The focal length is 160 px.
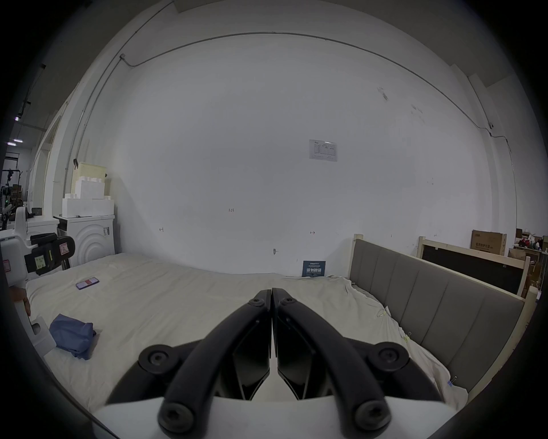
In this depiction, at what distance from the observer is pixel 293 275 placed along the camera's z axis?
47.20 inches

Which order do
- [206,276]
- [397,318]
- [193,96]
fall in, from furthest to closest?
[193,96]
[206,276]
[397,318]

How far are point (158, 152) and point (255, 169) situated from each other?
941mm

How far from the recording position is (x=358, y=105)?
1.13 m

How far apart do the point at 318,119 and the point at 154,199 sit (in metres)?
1.55

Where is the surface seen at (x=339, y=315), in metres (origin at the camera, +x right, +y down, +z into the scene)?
(0.295, 0.435, 0.615)

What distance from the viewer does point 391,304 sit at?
55.3 cm

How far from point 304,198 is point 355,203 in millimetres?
416

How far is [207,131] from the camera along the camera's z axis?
113.9 cm

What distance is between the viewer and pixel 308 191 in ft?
3.84

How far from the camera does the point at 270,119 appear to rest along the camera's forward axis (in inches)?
44.83

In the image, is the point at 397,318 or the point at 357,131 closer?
the point at 397,318

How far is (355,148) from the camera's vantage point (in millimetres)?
1153

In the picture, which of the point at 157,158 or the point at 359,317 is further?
the point at 157,158

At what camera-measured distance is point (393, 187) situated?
1.17 m

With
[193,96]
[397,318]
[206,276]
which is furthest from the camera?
[193,96]

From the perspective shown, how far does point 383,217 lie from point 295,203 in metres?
0.78

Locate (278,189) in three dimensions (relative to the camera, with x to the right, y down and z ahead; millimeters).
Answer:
(27, -219, 1170)

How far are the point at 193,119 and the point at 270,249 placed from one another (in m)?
1.29

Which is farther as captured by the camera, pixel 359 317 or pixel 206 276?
pixel 206 276

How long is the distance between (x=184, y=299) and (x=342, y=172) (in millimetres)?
1344

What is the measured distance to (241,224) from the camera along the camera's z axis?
118.1cm

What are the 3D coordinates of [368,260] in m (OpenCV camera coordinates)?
(0.570, 0.243, 0.855)
